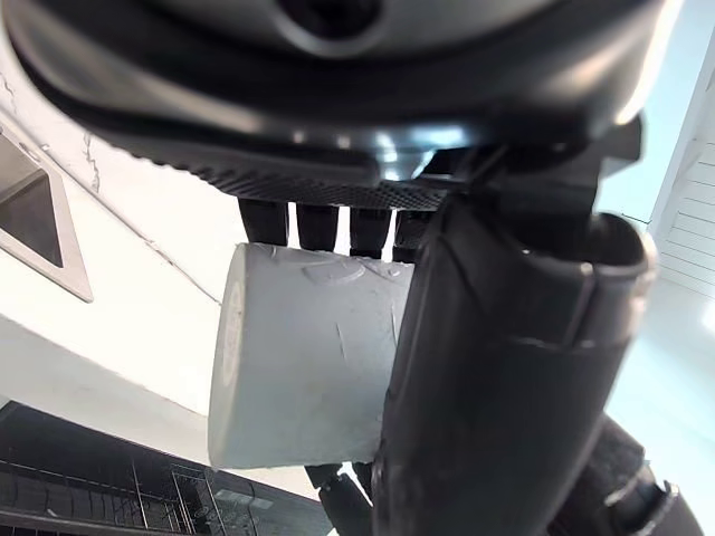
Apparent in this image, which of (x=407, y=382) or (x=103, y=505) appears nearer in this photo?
(x=407, y=382)

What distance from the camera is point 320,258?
113mm

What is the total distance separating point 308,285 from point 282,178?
1.71 inches

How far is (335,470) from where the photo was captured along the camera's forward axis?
5.50 inches

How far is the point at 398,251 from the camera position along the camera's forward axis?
14.2 cm

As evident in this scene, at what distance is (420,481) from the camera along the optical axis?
6.8 centimetres

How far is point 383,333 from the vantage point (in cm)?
10.8

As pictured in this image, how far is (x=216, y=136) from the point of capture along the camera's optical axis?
5.0 centimetres

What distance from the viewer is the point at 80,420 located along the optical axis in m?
0.247

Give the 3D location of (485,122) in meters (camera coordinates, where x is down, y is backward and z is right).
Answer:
(-0.022, -0.046, 0.016)

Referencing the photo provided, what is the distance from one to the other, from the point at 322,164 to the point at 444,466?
5.9 centimetres

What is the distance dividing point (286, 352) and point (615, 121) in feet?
0.292

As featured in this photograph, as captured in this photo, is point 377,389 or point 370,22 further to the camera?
point 377,389

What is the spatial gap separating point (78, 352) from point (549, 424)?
290mm

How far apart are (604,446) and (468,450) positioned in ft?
0.193

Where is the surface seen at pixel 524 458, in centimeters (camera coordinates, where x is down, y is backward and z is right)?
(3.0, -5.7, 2.6)

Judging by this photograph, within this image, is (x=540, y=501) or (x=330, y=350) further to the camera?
(x=330, y=350)

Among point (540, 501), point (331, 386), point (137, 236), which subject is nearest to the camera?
point (540, 501)

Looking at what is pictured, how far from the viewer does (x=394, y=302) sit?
113 mm

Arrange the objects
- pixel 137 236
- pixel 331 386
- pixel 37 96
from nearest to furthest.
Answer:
pixel 331 386
pixel 37 96
pixel 137 236

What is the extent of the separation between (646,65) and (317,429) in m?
0.107

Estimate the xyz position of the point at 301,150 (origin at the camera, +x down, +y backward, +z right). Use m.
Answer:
(-0.020, -0.052, -0.011)

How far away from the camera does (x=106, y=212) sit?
0.655 metres
